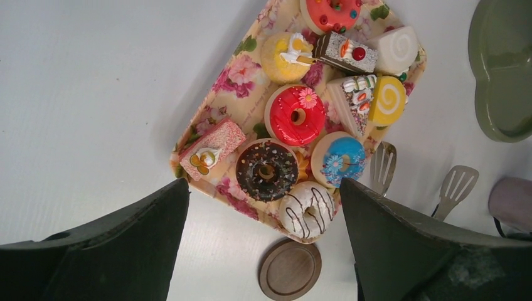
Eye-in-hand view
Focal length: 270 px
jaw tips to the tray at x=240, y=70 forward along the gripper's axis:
16.8 centimetres
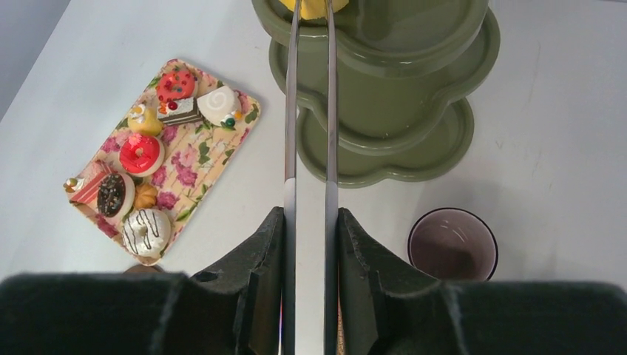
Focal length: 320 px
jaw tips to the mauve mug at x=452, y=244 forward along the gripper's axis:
10.4 centimetres
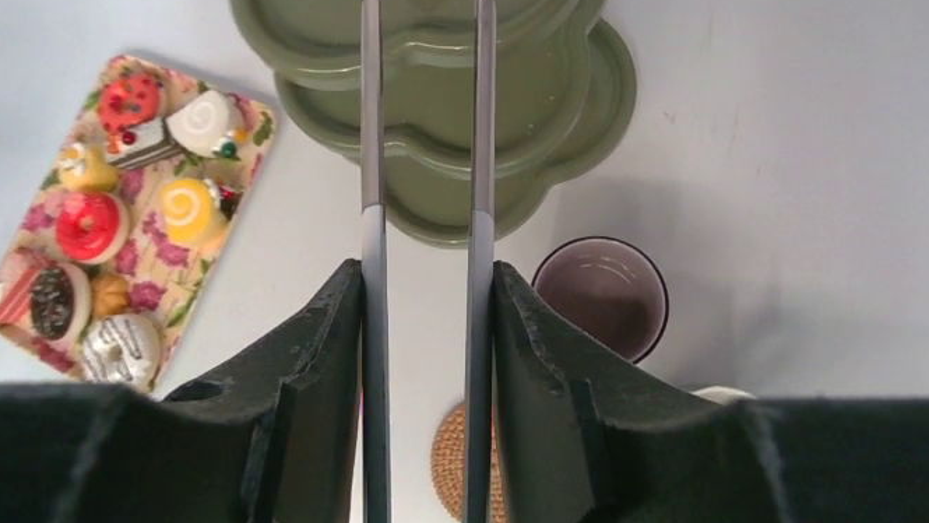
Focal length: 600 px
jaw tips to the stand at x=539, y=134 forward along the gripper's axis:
18.7 centimetres
